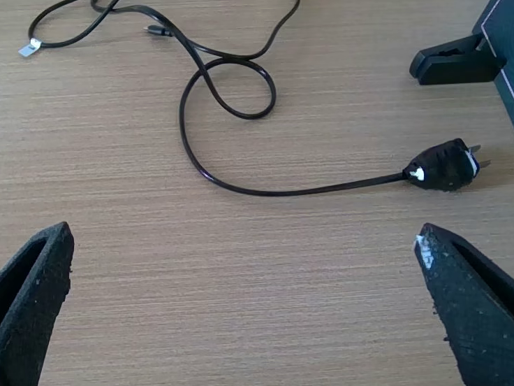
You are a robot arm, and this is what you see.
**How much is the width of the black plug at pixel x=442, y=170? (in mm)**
around 31 mm

